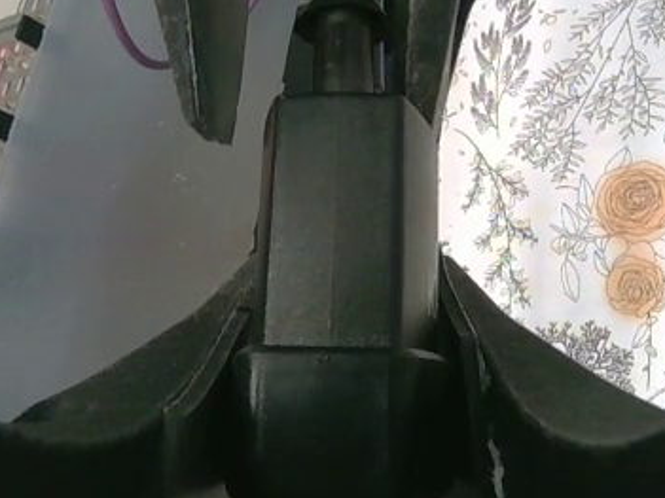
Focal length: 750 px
**Calculate the distance from the spot at (27, 267) to the spot at (648, 91). Give it in metres.**
Approx. 0.527m.

**Now find how far the spot at (148, 370) is from the spot at (487, 311). Give it in metres.**
Approx. 0.049m.

**Tell me how far into the scene the spot at (343, 290) sits, measured from the camera. Give it in metres.**
Approx. 0.086m.

**The spot at (182, 402) and the spot at (55, 347): how much farther off is the second one? Give it in metres.**
Approx. 0.517m.

**Find the distance between the spot at (27, 267) and the camera. Give it in metres.**
Approx. 0.659m.

